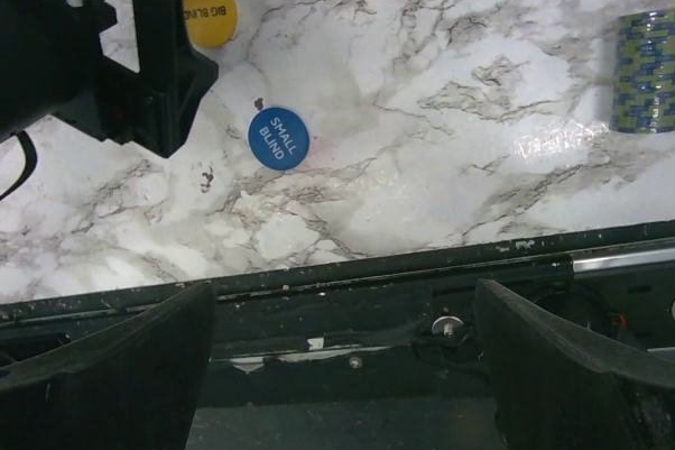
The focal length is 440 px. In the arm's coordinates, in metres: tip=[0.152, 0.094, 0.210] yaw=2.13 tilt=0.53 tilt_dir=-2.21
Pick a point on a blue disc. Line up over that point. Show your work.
Blue disc: pixel (277, 130)
Spot straight below the gripper: (411, 164)
Error right in the picture ≈ -0.103 m
Error up in the picture ≈ 0.024 m
Picture right, in the arm's axes = (cos(yaw), sin(yaw)) = (cos(2.13), sin(2.13)) = (-0.531, 0.848)
Picture up, in the arm's axes = (-sin(yaw), cos(yaw)) = (-0.848, -0.531)
Move = error right * picture right + error up * picture up = -0.103 * (-0.531, 0.848) + 0.024 * (-0.848, -0.531) = (0.034, -0.100) m
New position = tip + move = (0.152, 0.094) + (0.034, -0.100) = (0.186, -0.006) m
Distance to move = sqrt(0.034^2 + (-0.100)^2) = 0.106 m
Lined up before the move (within 0.02 m)? 0.106 >= 0.02, so no
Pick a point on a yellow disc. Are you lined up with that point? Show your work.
Yellow disc: pixel (210, 7)
Spot straight below the gripper: (411, 164)
Error right in the picture ≈ -0.145 m
Error up in the picture ≈ 0.112 m
Picture right, in the arm's axes = (cos(yaw), sin(yaw)) = (cos(2.13), sin(2.13)) = (-0.531, 0.848)
Picture up, in the arm's axes = (-sin(yaw), cos(yaw)) = (-0.848, -0.531)
Move = error right * picture right + error up * picture up = -0.145 * (-0.531, 0.848) + 0.112 * (-0.848, -0.531) = (-0.018, -0.182) m
New position = tip + move = (0.152, 0.094) + (-0.018, -0.182) = (0.134, -0.088) m
Distance to move = sqrt((-0.018)^2 + (-0.182)^2) = 0.183 m
Lined up (within 0.02 m)? 0.183 >= 0.02, so no
